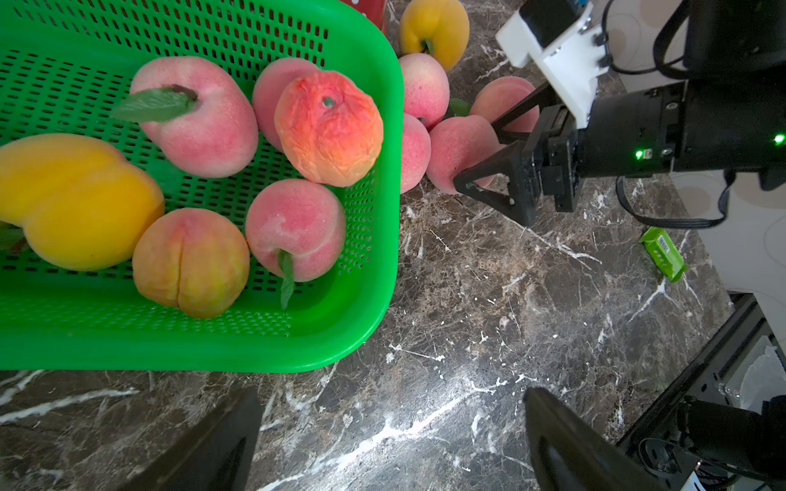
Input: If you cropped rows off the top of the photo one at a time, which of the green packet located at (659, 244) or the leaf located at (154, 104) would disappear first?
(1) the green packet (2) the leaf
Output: 2
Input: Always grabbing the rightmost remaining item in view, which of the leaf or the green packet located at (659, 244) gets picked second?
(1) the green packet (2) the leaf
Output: 2
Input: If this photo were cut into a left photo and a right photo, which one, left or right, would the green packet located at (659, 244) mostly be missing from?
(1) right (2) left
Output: 2
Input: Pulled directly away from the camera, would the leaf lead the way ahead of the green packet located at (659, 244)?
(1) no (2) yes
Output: 1
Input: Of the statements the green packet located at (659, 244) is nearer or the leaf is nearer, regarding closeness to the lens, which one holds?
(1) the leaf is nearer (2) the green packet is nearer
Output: 1
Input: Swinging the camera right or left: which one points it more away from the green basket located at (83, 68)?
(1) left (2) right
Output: 2
